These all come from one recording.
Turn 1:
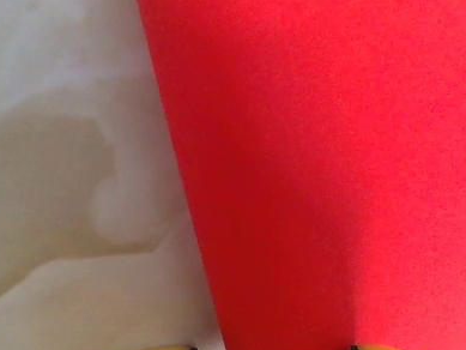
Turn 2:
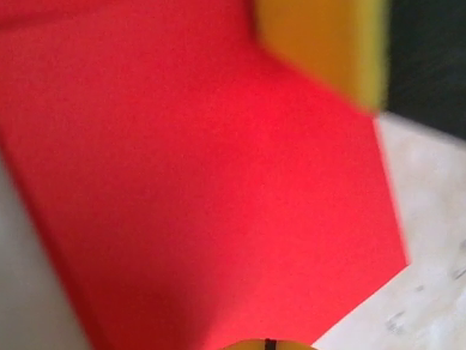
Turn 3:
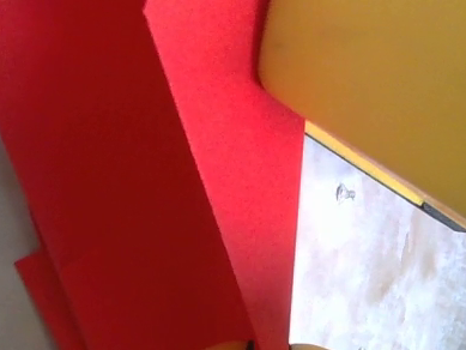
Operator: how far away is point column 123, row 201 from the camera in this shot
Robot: 6.9 cm
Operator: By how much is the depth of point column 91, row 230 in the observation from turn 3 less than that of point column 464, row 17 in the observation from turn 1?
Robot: 2.0 cm
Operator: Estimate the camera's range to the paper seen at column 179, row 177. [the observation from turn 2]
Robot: 10.7 cm
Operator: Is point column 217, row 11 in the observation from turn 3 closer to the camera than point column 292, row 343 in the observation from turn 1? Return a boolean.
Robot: True
